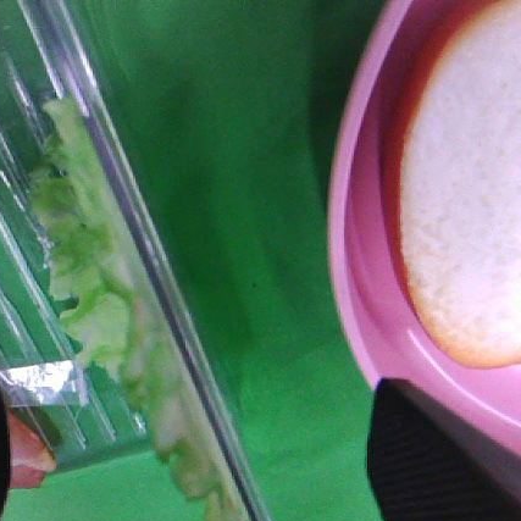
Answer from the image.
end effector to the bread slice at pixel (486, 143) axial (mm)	31
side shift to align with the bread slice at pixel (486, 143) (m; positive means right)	0.066
